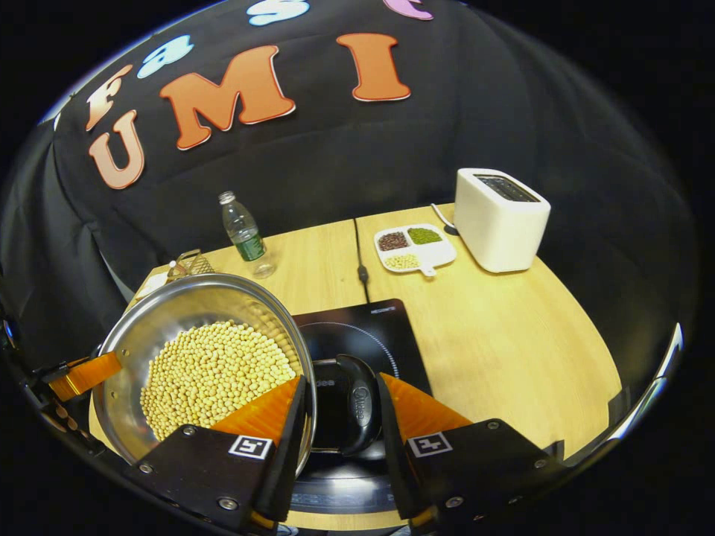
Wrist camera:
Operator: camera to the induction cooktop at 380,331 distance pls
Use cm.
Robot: 30.2 cm
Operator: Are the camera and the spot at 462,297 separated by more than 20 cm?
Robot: yes
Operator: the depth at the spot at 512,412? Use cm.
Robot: 20.2 cm
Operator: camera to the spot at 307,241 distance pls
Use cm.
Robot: 61.5 cm
